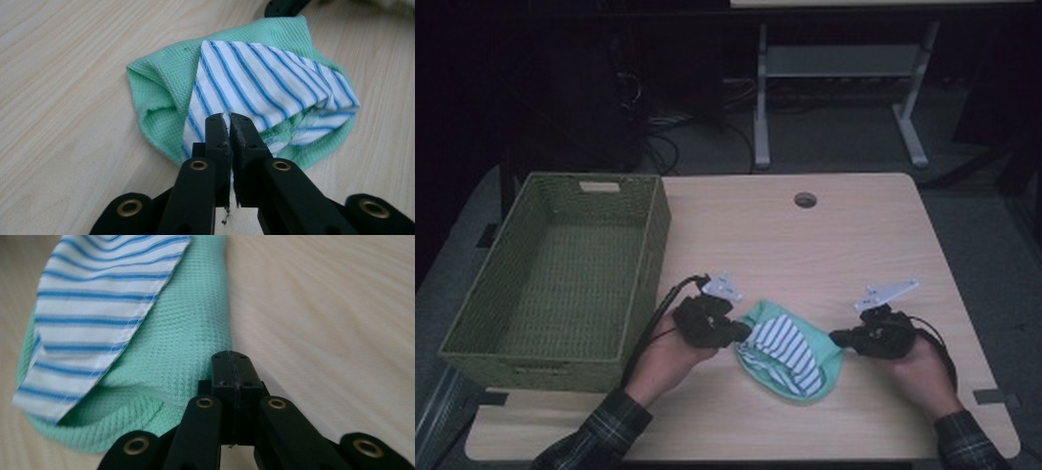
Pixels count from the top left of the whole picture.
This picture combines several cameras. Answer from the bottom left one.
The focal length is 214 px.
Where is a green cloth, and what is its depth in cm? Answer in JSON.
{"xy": [186, 348], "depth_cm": 9.2}
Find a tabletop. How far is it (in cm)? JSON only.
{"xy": [332, 308], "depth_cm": 12.8}
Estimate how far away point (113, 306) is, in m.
0.099
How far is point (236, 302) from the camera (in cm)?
14.0
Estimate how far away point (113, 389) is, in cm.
9.4
